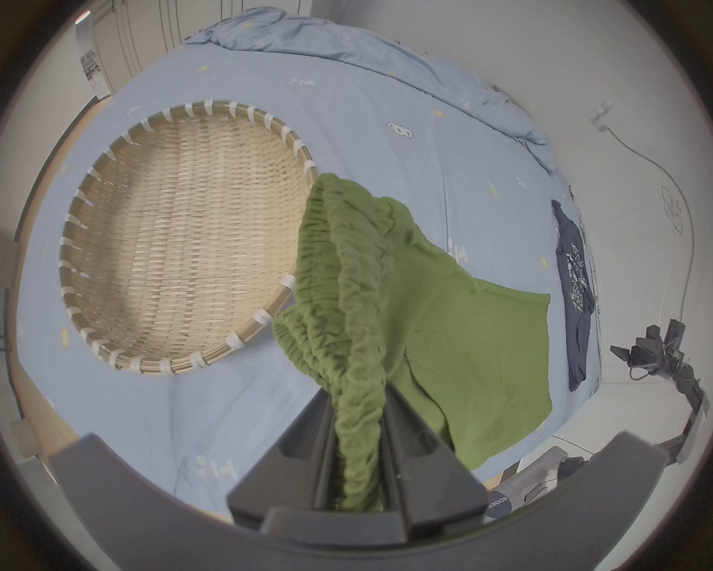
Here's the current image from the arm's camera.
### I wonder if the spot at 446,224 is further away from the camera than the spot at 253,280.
yes

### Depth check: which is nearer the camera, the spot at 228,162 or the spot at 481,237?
the spot at 228,162

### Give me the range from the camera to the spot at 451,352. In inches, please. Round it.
9 inches

